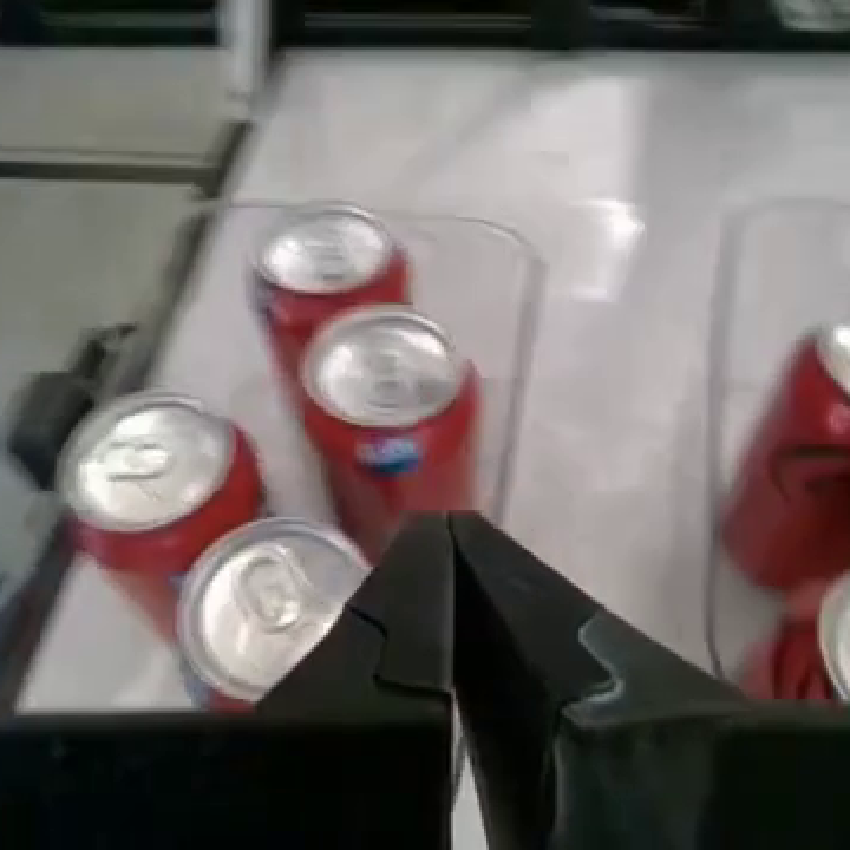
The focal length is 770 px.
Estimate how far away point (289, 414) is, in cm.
41.3
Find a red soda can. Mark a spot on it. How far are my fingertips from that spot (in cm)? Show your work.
Where the fingertips would meet: at (456, 556), depth ~ 10.9 cm
Red soda can: at (157, 485), depth ~ 24.5 cm
Forward = object depth - fingertip depth = 24.5 - 10.9 = 13.6 cm
Right of the fingertips ~ -8.2 cm
Down from the fingertips ~ 0.0 cm
Straight-line distance = sqrt(forward**2 + right**2 + down**2) = sqrt(13.6**2 + (-8.2)**2 + 0.0**2) = 15.9 cm
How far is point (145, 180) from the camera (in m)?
1.956
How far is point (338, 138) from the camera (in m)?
0.560
